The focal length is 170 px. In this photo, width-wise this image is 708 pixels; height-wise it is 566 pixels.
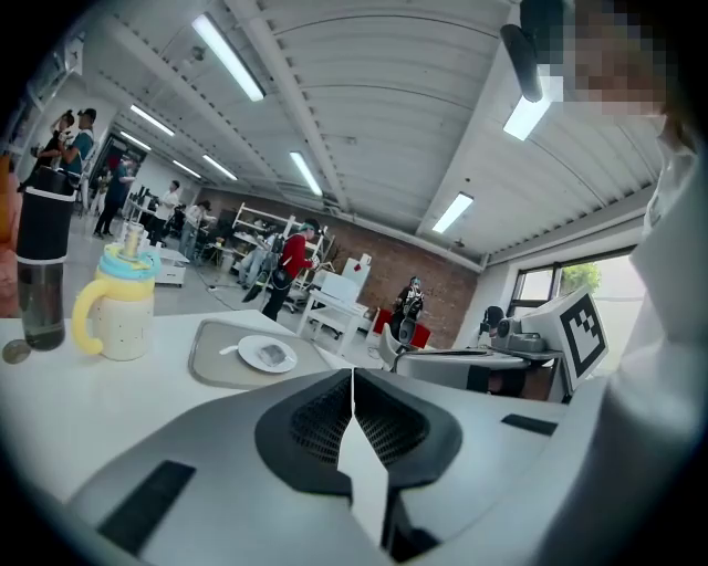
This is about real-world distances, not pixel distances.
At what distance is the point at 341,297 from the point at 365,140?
216.6 cm

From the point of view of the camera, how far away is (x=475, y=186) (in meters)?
1.805

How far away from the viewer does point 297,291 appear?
11.474 ft

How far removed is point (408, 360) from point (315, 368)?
1.262 feet

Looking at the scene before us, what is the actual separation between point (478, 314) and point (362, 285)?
268.2cm

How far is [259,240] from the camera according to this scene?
3194 millimetres

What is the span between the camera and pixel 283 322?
2647 mm

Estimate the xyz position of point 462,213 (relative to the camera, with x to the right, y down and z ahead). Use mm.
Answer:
(1954, -1268, 2514)

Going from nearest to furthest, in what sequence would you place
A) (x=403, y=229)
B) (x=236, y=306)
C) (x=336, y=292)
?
(x=336, y=292), (x=236, y=306), (x=403, y=229)

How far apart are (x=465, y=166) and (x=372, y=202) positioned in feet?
7.280

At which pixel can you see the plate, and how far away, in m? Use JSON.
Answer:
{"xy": [256, 355], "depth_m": 0.362}

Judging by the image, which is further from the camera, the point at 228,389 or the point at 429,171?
the point at 429,171

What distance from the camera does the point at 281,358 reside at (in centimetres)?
39.3

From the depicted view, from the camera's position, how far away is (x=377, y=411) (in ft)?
0.269

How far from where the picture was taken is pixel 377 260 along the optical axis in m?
4.109

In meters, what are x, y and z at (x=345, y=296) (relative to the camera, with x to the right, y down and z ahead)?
(-0.072, 0.127, 1.871)

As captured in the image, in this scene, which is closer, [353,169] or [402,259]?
[353,169]

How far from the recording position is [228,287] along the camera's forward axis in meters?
2.811
